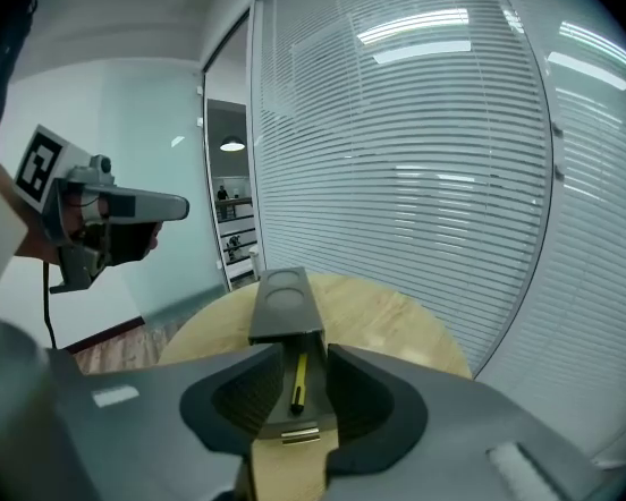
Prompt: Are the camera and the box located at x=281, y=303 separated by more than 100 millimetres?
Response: yes

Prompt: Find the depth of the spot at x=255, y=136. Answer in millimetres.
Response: 778 millimetres

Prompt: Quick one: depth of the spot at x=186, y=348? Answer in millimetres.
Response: 264 millimetres

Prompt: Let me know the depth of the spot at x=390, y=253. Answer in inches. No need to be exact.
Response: 20 inches

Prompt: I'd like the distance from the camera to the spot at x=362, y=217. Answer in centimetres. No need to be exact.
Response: 55 centimetres

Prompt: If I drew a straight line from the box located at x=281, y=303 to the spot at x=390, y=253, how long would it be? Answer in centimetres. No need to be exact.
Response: 38 centimetres

